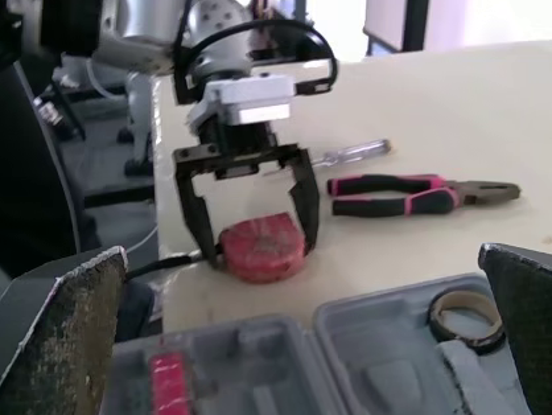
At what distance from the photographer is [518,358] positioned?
9.1 centimetres

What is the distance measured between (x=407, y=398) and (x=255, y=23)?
265 millimetres

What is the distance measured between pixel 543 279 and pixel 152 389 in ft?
0.750

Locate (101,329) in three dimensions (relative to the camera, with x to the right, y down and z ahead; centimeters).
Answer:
(-2.9, 2.0, 8.4)

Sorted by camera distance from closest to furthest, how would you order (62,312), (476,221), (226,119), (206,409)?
(62,312) < (206,409) < (226,119) < (476,221)

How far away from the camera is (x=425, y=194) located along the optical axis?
40.7 cm

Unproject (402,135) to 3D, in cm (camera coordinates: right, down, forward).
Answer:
(12.9, -7.4, 53.9)

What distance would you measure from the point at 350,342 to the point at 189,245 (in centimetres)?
16.1

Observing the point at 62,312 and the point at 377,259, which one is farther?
the point at 377,259

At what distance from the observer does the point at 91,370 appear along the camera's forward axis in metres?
0.079

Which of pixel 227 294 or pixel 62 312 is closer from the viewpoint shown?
pixel 62 312

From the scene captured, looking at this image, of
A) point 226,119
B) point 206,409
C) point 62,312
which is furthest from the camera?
point 226,119

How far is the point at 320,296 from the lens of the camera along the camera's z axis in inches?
13.49

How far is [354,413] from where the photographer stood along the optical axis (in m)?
0.247

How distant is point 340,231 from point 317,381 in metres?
0.159

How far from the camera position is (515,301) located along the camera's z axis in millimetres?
92

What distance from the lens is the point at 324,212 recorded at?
0.425 meters

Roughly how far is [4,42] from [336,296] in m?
0.284

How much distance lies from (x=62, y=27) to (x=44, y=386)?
0.348 metres

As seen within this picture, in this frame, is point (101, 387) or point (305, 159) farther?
point (305, 159)

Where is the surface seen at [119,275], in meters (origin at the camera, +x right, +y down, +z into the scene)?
(-0.030, 0.013, 0.096)

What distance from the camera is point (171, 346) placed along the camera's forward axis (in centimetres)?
28.6

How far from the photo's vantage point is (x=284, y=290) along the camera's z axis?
0.350m
